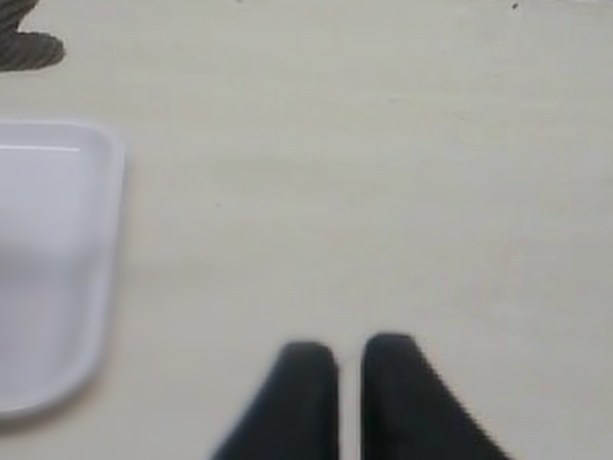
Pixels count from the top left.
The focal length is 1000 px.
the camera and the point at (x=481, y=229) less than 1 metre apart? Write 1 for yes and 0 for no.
1
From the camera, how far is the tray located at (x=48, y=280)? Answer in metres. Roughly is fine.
The tray located at (x=48, y=280) appears at a camera distance of 0.42 metres.
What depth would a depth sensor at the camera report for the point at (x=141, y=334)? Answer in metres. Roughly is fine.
The depth of the point at (x=141, y=334) is 0.40 metres.
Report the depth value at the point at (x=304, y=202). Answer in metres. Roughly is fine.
The distance between the lens and the point at (x=304, y=202) is 0.48 metres.
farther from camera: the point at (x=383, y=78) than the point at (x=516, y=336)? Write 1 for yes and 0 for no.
1
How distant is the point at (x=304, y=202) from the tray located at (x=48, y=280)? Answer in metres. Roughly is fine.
Measured point to point, the tray located at (x=48, y=280) and the point at (x=304, y=202) are 0.13 metres apart.
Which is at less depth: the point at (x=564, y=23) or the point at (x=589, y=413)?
Between the point at (x=589, y=413) and the point at (x=564, y=23), the nearer to the camera turns out to be the point at (x=589, y=413).
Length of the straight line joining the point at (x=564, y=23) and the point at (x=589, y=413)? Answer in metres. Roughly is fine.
The vector from the point at (x=564, y=23) to the point at (x=589, y=413) has a length of 0.37 metres.
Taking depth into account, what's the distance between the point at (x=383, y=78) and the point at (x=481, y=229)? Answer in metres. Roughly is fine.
The direct distance between the point at (x=383, y=78) and the point at (x=481, y=229) works out to 0.15 metres.
